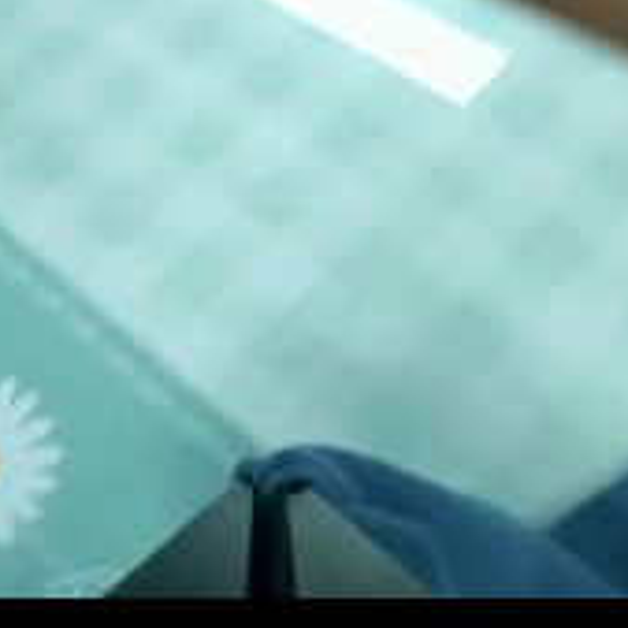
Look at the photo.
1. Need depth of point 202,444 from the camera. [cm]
About 48.2 centimeters from the camera.
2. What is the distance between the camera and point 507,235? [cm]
Around 52.1 centimeters.
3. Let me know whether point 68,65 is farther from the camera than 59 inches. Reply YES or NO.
NO.
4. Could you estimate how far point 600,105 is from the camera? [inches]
It's roughly 22.0 inches from the lens.
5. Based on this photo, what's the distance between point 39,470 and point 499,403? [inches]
About 10.5 inches.
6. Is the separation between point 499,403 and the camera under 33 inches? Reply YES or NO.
YES.
